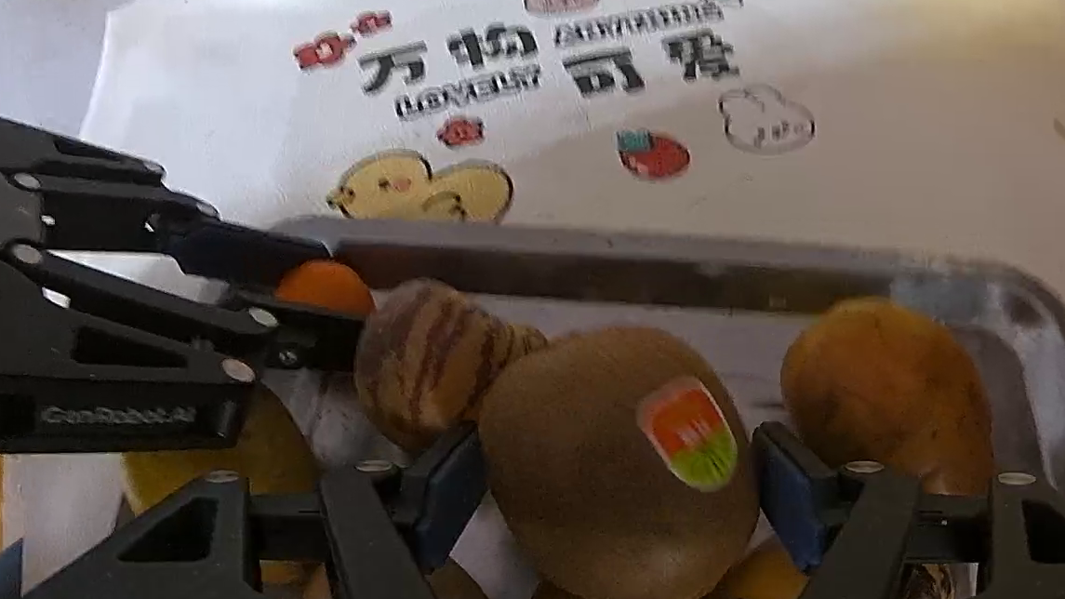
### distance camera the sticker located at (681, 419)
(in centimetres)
About 11.5 centimetres from the camera.

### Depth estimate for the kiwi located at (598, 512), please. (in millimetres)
The kiwi located at (598, 512) sits about 110 millimetres away.

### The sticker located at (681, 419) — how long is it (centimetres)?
Approximately 2.0 centimetres.

